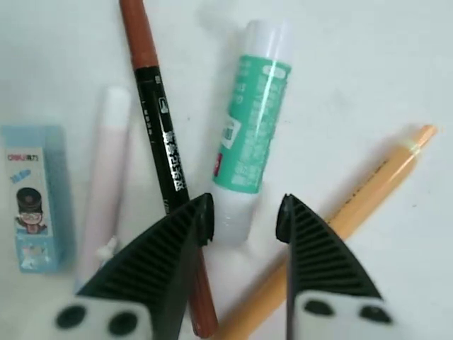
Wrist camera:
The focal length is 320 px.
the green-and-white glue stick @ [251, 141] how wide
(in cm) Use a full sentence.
The estimated width of the green-and-white glue stick @ [251, 141] is 2.0 centimetres.
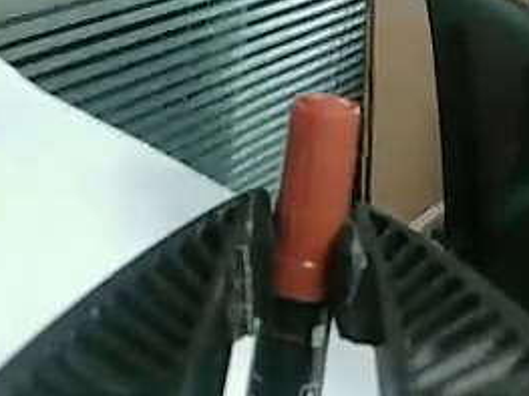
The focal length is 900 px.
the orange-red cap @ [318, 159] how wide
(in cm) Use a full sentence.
The estimated width of the orange-red cap @ [318, 159] is 1.0 centimetres.
